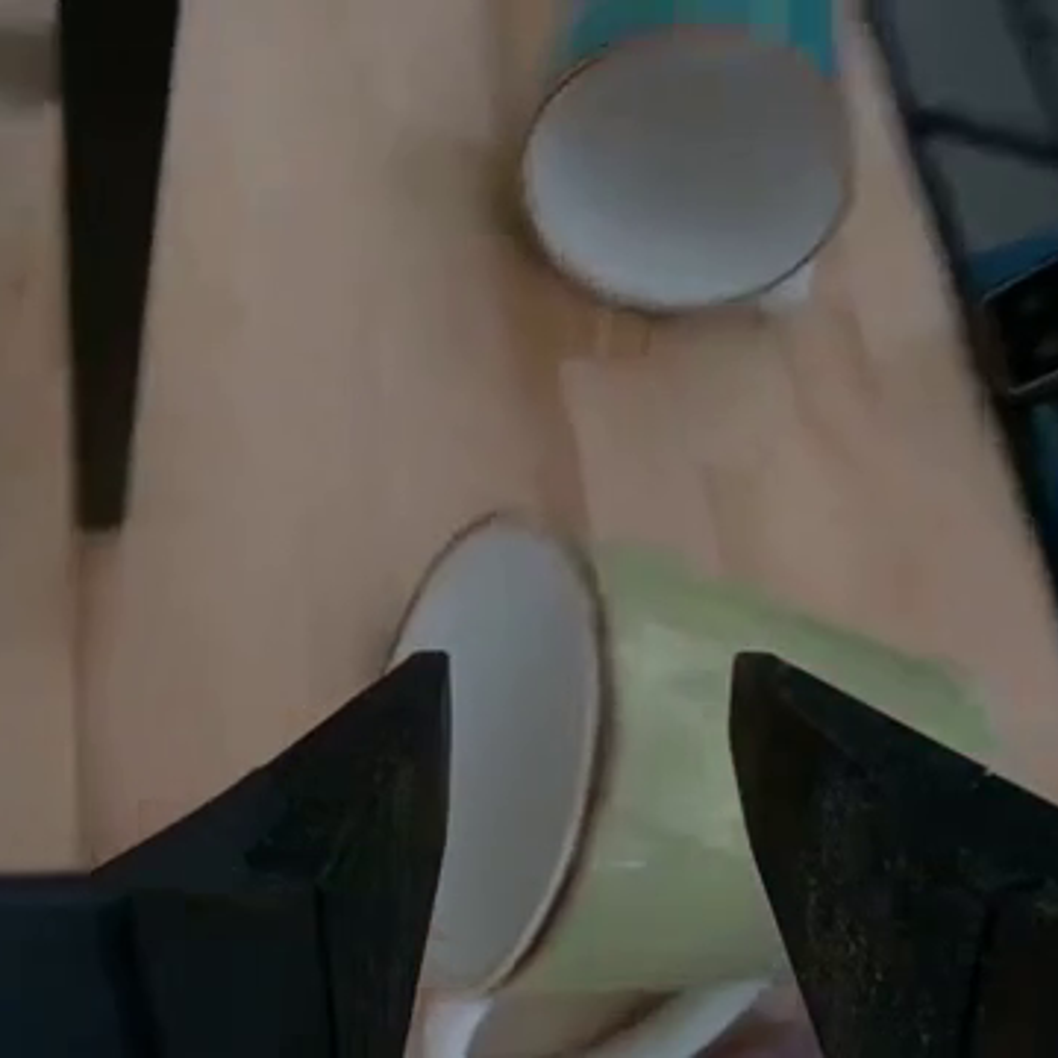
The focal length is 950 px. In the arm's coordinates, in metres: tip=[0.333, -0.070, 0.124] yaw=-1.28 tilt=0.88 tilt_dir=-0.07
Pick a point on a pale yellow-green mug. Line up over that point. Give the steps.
Pale yellow-green mug: pixel (603, 897)
Going straight down, the gripper lands at: (338, 856)
Gap right in the picture ≈ 0.031 m
Gap up in the picture ≈ -0.015 m
Picture right, in the arm's axes = (cos(yaw), sin(yaw)) = (cos(-1.28), sin(-1.28)) = (0.287, -0.958)
Picture up, in the arm's axes = (-sin(yaw), cos(yaw)) = (0.958, 0.287)
Move = gap right * picture right + gap up * picture up = 0.031 * (0.287, -0.958) + (-0.015) * (0.958, 0.287) = (-0.005, -0.034) m
New position = tip + move = (0.333, -0.070) + (-0.005, -0.034) = (0.328, -0.104) m
Length of the move = sqrt((-0.005)^2 + (-0.034)^2) = 0.034 m
Lined up to begin with (within 0.02 m)? 0.034 >= 0.02, so no
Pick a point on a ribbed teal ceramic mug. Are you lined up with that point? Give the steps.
Ribbed teal ceramic mug: pixel (686, 174)
Going straight down, the gripper lands at: (338, 856)
Gap right in the picture ≈ 0.072 m
Gap up in the picture ≈ 0.189 m
Picture right, in the arm's axes = (cos(yaw), sin(yaw)) = (cos(-1.28), sin(-1.28)) = (0.287, -0.958)
Picture up, in the arm's axes = (-sin(yaw), cos(yaw)) = (0.958, 0.287)
Move = gap right * picture right + gap up * picture up = 0.072 * (0.287, -0.958) + 0.189 * (0.958, 0.287) = (0.202, -0.015) m
New position = tip + move = (0.333, -0.070) + (0.202, -0.015) = (0.535, -0.085) m
Length of the move = sqrt(0.202^2 + (-0.015)^2) = 0.203 m
Lined up (within 0.02 m)? 0.203 >= 0.02, so no
